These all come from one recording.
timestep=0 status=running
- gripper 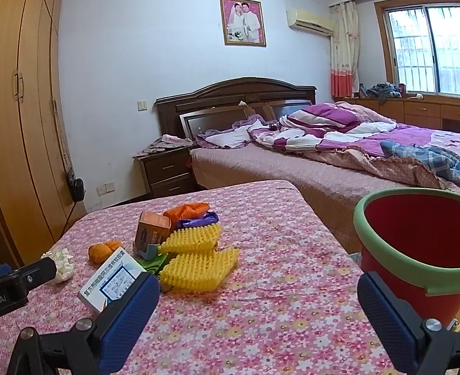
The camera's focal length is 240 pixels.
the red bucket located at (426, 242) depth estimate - 0.34 m
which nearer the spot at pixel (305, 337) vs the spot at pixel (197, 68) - The spot at pixel (305, 337)
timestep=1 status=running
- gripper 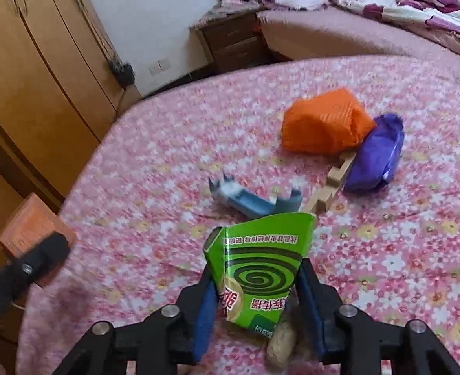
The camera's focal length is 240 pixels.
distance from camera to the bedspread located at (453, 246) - 0.10 m
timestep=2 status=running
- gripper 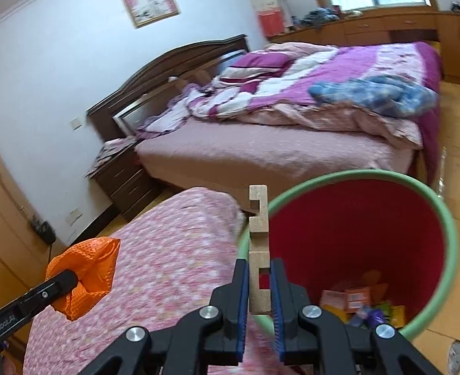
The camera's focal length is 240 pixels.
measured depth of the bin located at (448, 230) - 0.16 m
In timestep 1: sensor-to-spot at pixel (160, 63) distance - 1.77 m
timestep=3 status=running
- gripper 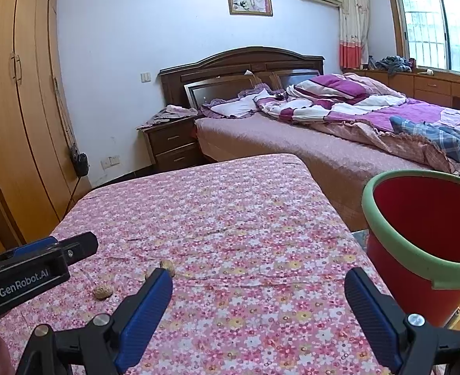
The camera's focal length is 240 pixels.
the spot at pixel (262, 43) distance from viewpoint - 2.38 m
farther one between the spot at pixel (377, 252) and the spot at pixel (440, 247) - The spot at pixel (440, 247)
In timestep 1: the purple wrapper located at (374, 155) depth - 0.14 m
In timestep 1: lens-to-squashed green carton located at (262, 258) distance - 0.11 m
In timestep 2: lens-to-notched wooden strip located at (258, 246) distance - 0.13 m
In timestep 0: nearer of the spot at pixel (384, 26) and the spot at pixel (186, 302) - The spot at pixel (186, 302)
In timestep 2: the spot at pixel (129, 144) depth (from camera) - 1.88 m
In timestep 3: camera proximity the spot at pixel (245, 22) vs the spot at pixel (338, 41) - The spot at pixel (245, 22)
